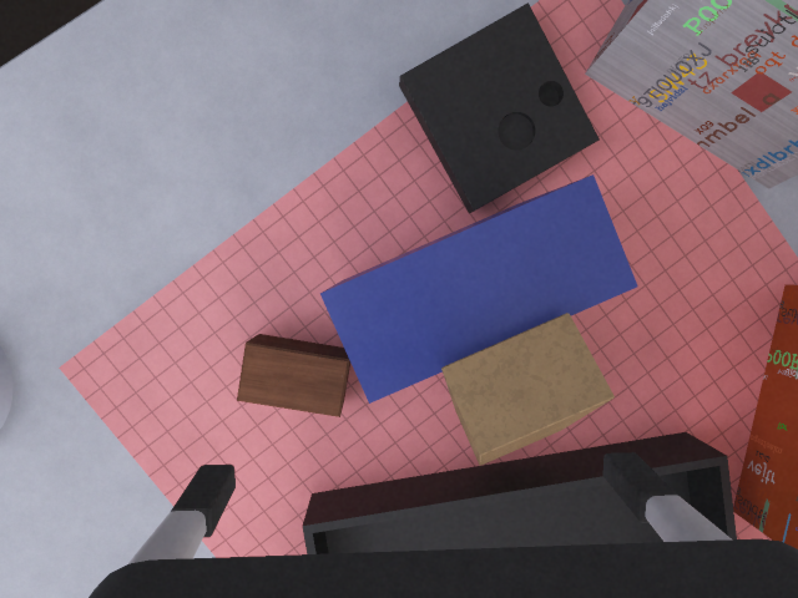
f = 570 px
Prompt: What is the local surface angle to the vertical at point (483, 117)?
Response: Around 90 deg

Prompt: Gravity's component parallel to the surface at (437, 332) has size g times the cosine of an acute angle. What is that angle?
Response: Around 90 deg

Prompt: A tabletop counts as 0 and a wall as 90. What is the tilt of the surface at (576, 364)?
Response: Around 24 deg

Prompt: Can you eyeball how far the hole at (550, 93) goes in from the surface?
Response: Around 0.3 inches

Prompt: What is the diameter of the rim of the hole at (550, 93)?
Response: Around 0.5 inches

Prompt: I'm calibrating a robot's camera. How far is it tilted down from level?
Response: Around 85 deg

